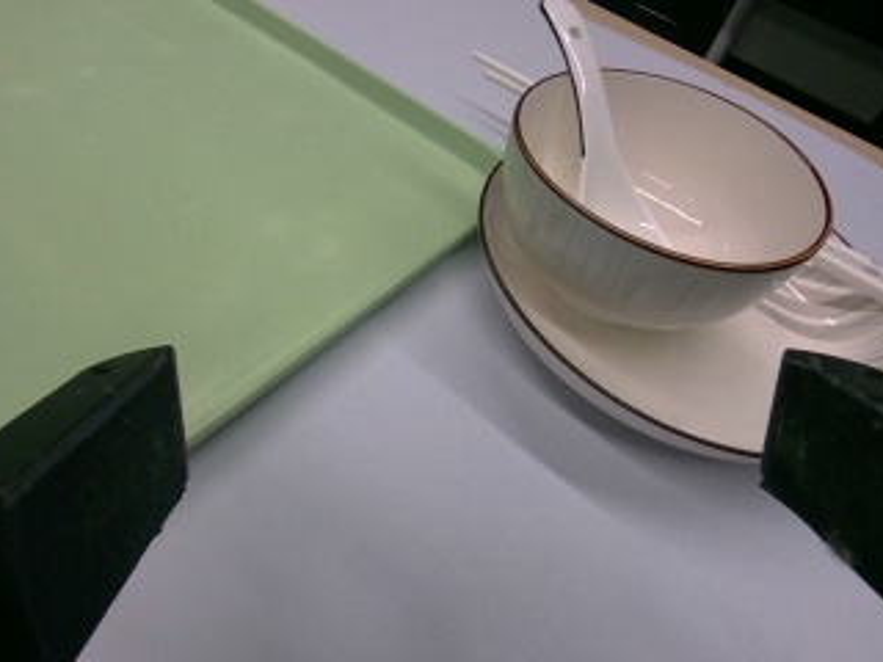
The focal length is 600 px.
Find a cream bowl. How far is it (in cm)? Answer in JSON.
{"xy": [729, 186], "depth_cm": 24.8}
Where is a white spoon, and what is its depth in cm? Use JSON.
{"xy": [605, 194], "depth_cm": 24.1}
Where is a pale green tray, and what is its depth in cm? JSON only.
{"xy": [136, 177], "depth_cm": 25.3}
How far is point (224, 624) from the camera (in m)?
0.157
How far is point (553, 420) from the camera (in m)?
0.217
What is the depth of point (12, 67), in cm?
28.5
